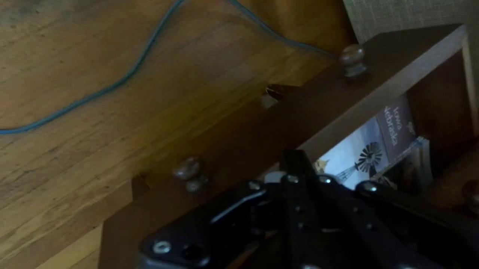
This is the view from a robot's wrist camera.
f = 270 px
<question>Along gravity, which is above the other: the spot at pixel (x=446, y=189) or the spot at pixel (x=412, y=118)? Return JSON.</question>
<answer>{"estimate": "spot at pixel (x=446, y=189)"}</answer>
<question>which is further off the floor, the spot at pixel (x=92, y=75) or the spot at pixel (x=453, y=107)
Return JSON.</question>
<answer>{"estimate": "spot at pixel (x=453, y=107)"}</answer>
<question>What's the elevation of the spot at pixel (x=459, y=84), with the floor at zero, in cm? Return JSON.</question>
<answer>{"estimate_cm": 51.6}</answer>
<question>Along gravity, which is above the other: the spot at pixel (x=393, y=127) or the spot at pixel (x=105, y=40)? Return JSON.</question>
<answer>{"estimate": "spot at pixel (x=393, y=127)"}</answer>
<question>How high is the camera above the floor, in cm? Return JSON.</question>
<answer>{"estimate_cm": 69.1}</answer>
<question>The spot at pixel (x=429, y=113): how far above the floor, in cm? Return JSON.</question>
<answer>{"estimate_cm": 48.2}</answer>
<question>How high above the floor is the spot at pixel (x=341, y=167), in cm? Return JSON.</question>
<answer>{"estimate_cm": 47.2}</answer>
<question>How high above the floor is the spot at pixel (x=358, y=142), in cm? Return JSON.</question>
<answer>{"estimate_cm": 47.0}</answer>
